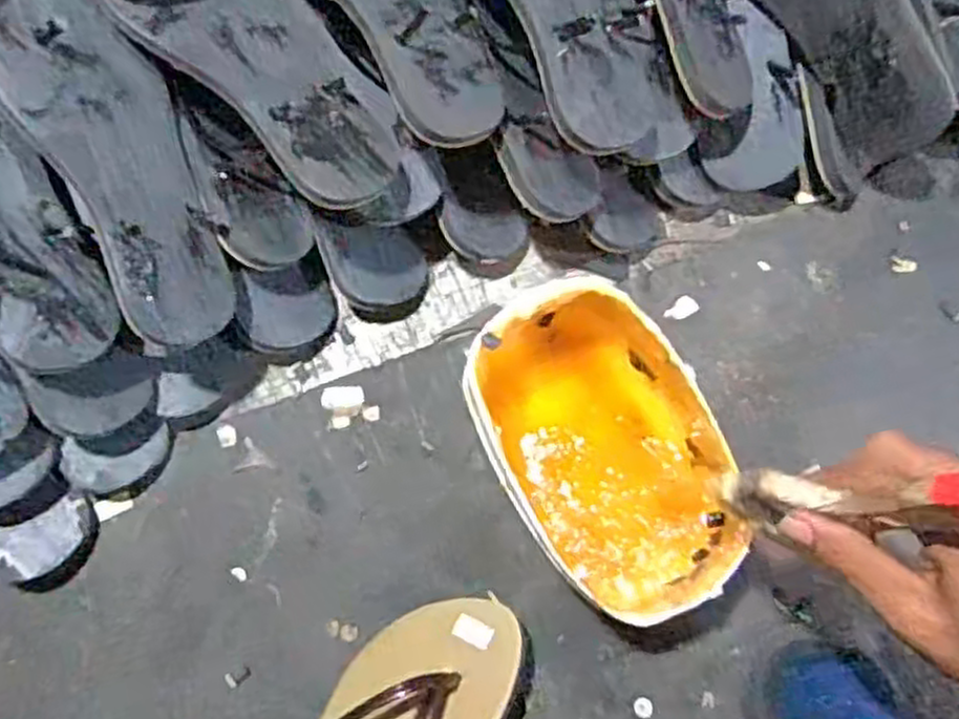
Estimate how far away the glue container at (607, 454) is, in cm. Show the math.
Edges: (529, 290), (689, 612)
Actual size ≈ 23.2 cm
Size in the image = √((689 − 529)² + (612 − 290)²) = 360 px
Focal length ≈ 820 px
Distance from the camera = focal length × actual size ÷ size in the image = 820 × 23.2 ÷ 360 = 52.8 cm
